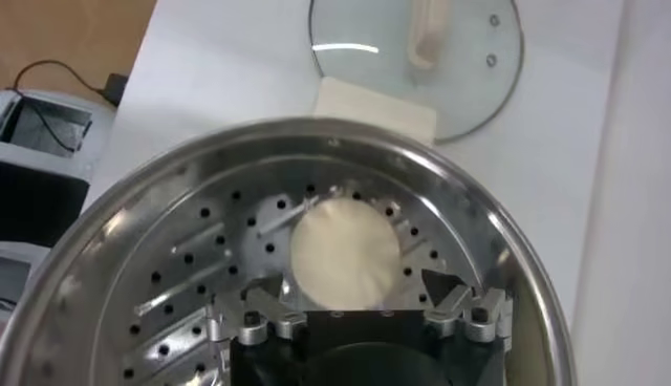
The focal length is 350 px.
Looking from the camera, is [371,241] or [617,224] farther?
[617,224]

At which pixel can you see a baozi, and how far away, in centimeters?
(345,251), 21.4 centimeters

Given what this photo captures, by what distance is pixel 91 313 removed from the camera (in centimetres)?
20.6

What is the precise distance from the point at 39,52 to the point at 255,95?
1.126 m

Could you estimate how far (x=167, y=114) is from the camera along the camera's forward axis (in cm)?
39.9

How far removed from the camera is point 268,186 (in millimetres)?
248

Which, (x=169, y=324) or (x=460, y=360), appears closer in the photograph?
(x=460, y=360)

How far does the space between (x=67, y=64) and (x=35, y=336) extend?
1.259m

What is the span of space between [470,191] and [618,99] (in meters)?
0.395

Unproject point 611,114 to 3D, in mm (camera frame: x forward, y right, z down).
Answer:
(462, 370, -114)

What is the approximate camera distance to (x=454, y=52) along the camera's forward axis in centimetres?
43.7

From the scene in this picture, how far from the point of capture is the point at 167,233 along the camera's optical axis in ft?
0.756

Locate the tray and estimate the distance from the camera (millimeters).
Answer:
(188, 273), 239 millimeters

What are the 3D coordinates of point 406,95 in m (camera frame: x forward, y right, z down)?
(0.426, 0.084, -0.128)

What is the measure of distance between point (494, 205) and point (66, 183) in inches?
37.25

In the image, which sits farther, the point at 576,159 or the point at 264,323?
the point at 576,159

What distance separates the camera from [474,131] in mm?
435

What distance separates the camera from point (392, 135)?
201 millimetres

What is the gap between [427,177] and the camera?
233 millimetres
